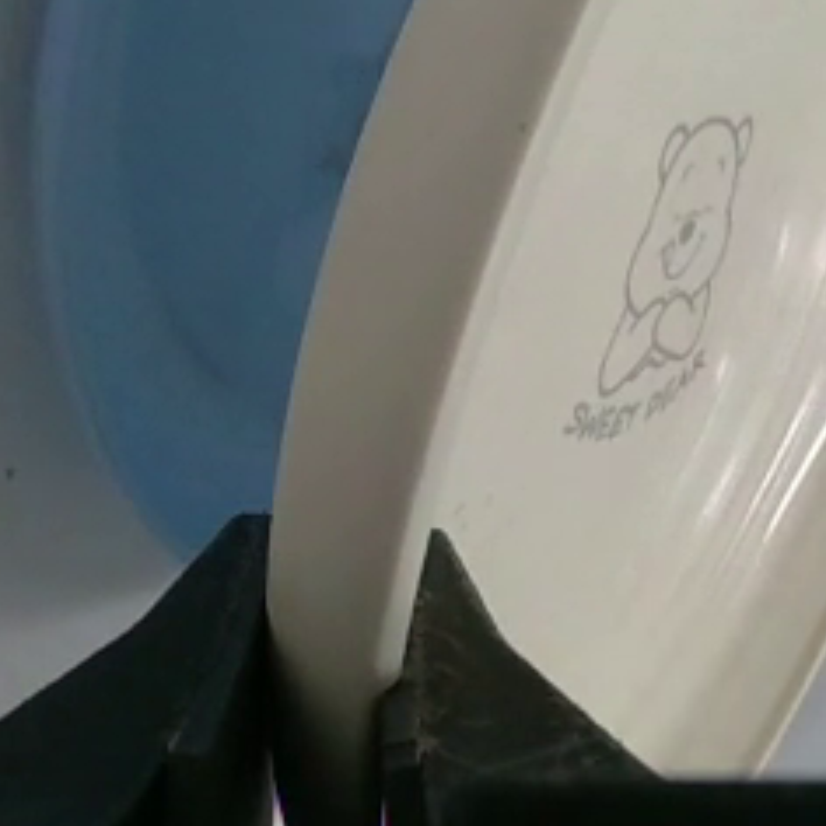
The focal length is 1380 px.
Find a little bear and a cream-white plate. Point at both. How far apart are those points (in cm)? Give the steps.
Little bear: at (687, 229), depth ≈ 19.4 cm
Cream-white plate: at (705, 124), depth ≈ 18.6 cm
Offset in the image plane ≈ 1.3 cm
Depth offset = 19.4 - 18.6 = 0.8 cm
Straight-line distance = √(offset in the image plane² + depth offset²) = √(1.3² + 0.8²) = 1.5 cm
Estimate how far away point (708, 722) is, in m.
0.245
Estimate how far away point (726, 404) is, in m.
0.231
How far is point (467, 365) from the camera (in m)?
0.096
